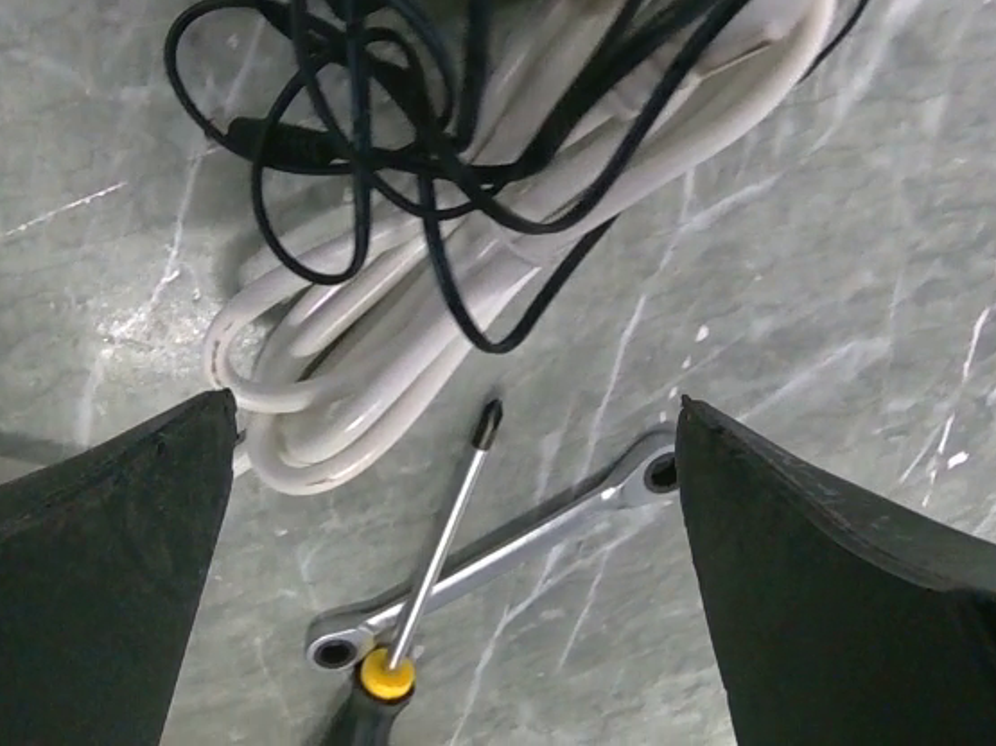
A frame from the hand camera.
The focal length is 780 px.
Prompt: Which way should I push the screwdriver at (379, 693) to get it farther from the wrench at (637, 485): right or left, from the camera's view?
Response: Left

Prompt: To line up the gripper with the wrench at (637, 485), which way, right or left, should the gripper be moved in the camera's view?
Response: Right

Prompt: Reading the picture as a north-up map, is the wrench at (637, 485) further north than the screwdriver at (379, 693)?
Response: Yes

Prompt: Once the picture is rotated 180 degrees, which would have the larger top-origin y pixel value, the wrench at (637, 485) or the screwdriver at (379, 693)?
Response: The wrench

